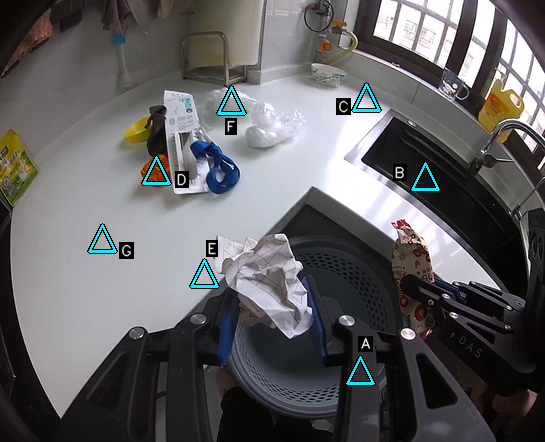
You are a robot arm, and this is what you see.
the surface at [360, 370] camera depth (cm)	4.9
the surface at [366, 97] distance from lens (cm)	54.5
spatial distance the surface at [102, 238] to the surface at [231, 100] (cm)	31.2
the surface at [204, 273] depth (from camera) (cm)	19.5
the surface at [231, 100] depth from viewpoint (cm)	32.7
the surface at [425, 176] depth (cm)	53.4
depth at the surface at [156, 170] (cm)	23.5
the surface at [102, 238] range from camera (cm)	20.0
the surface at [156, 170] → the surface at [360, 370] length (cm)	28.4
